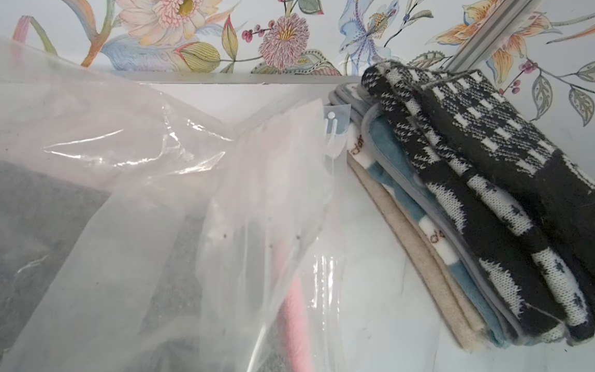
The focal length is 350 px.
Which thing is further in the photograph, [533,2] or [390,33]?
[533,2]

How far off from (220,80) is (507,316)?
42.1cm

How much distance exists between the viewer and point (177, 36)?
434mm

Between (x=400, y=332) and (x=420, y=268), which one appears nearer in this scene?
(x=400, y=332)

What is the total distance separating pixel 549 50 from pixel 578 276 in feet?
1.745

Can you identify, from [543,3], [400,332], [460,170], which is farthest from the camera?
[543,3]

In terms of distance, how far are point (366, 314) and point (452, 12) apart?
0.588 meters

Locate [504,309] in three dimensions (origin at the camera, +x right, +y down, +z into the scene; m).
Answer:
(0.188, 0.108, 0.364)

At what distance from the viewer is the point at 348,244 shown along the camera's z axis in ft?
1.323

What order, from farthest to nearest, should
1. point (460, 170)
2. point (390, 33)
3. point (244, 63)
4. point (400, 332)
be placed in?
point (390, 33) → point (244, 63) → point (460, 170) → point (400, 332)

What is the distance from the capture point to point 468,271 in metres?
0.384

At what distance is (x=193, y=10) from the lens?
1.390 ft

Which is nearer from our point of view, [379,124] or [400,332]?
[400,332]

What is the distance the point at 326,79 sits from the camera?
619mm

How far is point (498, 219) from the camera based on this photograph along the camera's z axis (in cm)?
37.5

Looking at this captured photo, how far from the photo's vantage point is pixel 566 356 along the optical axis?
461 millimetres

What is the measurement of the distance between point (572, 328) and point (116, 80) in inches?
19.63

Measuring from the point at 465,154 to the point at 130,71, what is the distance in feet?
1.321

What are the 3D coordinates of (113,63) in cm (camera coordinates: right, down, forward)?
(-23.4, -14.6, 40.8)

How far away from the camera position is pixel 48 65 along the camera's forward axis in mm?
362

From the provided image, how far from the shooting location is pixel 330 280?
0.360 m

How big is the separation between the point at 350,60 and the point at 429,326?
448mm

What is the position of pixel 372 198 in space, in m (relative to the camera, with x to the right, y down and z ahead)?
(0.090, 0.015, 0.467)
